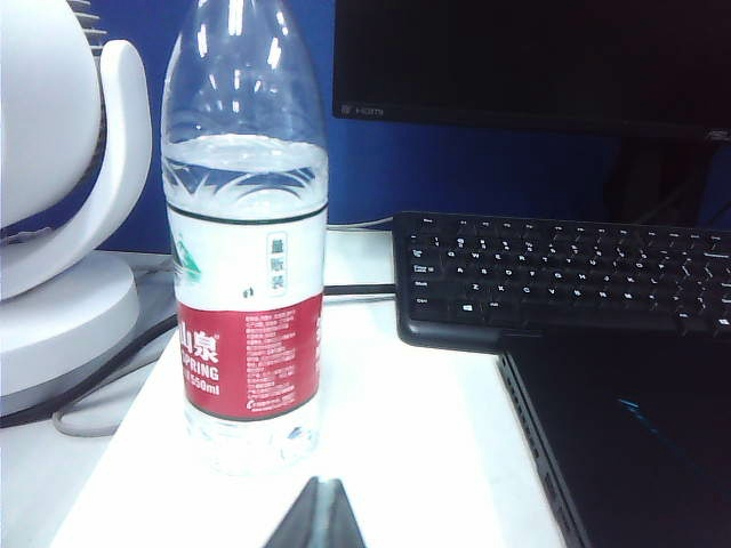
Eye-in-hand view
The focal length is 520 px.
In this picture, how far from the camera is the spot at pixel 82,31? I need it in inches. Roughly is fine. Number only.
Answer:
13
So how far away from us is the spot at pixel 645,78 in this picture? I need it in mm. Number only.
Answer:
387
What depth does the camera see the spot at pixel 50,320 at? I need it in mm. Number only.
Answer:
348
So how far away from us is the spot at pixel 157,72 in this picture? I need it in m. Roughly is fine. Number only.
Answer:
0.48
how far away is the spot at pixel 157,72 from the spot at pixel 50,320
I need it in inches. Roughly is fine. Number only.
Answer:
10
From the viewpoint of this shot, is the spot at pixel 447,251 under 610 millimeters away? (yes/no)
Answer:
yes
